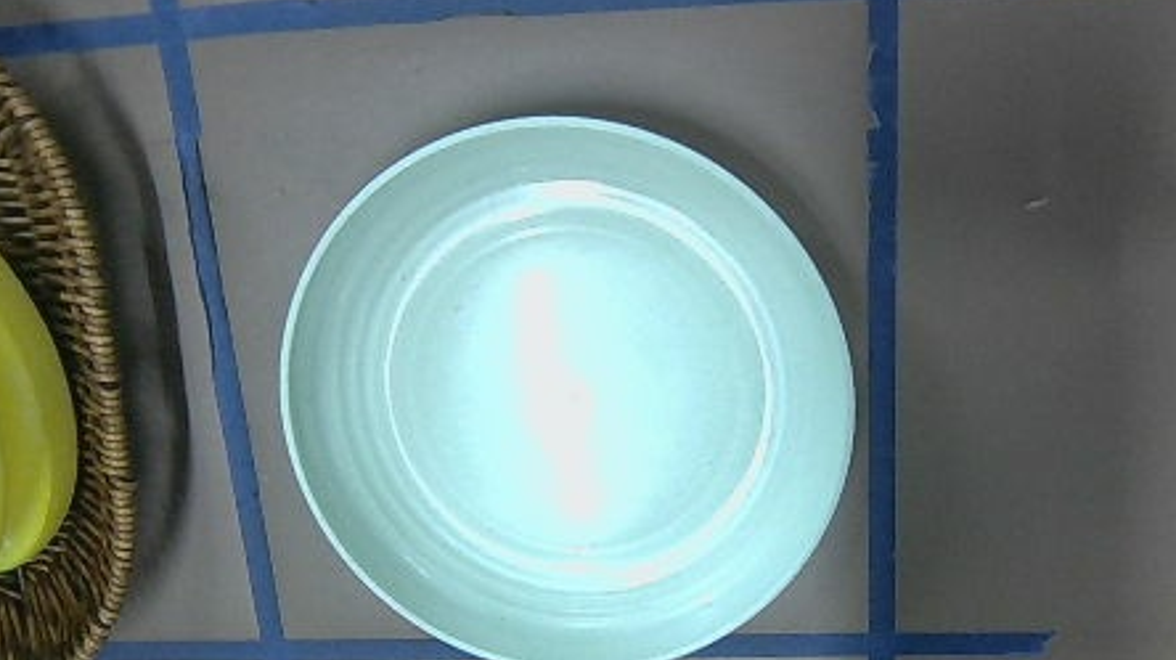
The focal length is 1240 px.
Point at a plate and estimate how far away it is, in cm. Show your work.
Position in the image: (568, 369)
Edges: (282, 394), (851, 394)
Size in pixels = 851 - 282 = 569 px
Real size ≈ 19.6 cm
Depth = focal length · real size / size in pixels = 1240 · 19.6 / 569 = 42.7 cm
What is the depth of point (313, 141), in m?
0.42
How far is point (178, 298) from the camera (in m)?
0.45
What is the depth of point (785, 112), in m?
0.41
